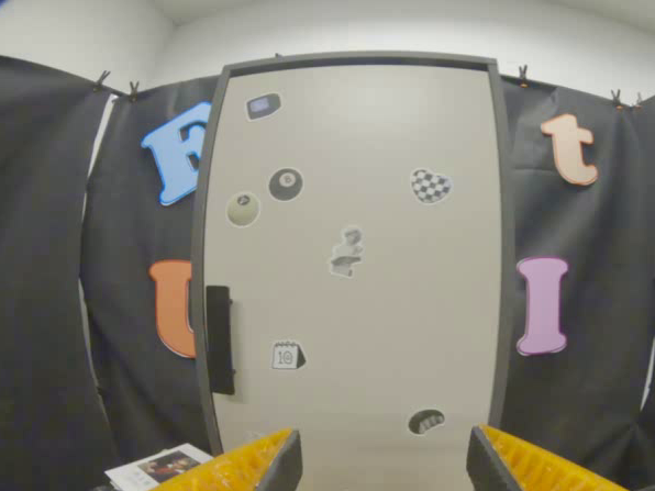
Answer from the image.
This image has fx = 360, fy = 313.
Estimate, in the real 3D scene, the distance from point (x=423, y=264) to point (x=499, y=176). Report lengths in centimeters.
15.7 cm
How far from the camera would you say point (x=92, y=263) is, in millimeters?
976 mm
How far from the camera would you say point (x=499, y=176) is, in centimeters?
39.4 cm
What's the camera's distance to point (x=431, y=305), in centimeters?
39.0 cm
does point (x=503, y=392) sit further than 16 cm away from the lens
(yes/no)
yes
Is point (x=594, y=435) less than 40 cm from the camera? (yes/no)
no
